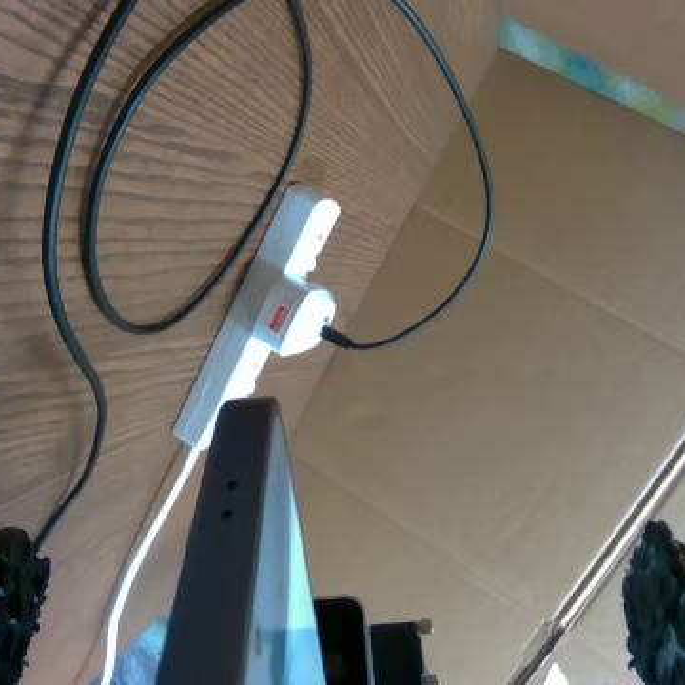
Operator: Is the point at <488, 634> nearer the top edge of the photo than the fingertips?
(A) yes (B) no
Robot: B
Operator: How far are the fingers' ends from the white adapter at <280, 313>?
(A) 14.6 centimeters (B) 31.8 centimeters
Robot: B
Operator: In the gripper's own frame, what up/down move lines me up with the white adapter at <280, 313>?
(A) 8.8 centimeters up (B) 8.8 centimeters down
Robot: B
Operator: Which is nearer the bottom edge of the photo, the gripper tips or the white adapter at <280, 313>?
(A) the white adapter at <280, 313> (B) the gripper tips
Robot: B
